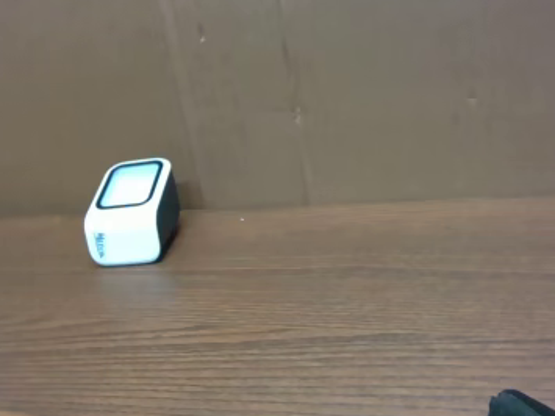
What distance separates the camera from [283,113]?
62.2 cm

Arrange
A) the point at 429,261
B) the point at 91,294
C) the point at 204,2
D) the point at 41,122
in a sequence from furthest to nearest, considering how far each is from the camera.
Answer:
the point at 41,122 → the point at 204,2 → the point at 91,294 → the point at 429,261

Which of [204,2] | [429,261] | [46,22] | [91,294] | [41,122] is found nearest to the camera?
[429,261]

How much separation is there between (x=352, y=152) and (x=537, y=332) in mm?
305

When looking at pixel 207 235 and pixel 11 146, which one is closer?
pixel 207 235

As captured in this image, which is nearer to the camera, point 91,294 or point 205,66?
point 91,294

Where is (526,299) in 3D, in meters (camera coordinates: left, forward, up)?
(-0.199, 0.417, -0.074)

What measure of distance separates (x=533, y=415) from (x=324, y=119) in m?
0.548

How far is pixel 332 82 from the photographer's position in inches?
23.34

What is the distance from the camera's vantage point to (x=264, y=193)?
673 mm

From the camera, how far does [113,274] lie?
0.565 meters

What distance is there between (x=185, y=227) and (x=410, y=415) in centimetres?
40.6

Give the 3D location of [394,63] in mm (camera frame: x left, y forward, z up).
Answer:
(-127, 568, 157)

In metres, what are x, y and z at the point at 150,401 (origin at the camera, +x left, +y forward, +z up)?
(0.095, 0.367, -0.144)

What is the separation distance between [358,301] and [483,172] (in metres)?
0.248

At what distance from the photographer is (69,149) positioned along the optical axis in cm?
73.0

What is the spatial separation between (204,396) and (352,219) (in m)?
0.302

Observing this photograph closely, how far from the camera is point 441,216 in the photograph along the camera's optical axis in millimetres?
574

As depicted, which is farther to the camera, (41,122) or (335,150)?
(41,122)

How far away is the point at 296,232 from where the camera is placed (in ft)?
1.945

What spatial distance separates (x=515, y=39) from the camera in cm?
52.9

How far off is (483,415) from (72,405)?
0.291m

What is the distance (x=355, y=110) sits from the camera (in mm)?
599
